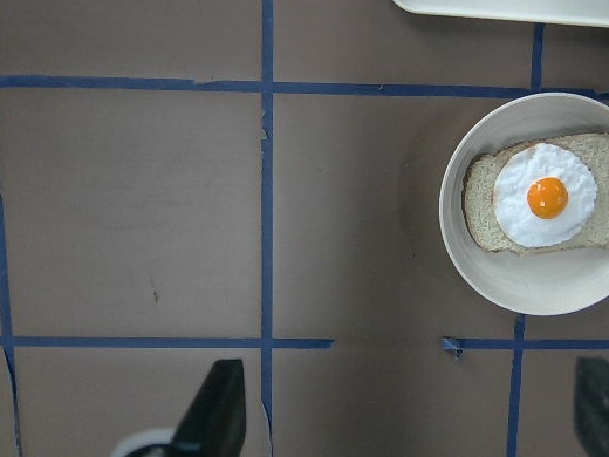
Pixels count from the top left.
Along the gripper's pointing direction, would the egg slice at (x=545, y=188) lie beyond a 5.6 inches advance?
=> yes
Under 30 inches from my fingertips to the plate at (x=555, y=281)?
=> yes
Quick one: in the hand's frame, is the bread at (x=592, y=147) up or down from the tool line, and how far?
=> up: 1.9 inches
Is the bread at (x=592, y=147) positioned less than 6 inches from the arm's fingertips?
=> no
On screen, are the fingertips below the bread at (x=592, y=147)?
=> yes
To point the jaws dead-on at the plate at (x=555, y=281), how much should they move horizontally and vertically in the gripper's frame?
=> right: 6.5 inches; down: 3.1 inches
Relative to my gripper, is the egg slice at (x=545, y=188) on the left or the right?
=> right
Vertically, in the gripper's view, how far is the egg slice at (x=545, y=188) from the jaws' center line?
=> up: 0.5 inches
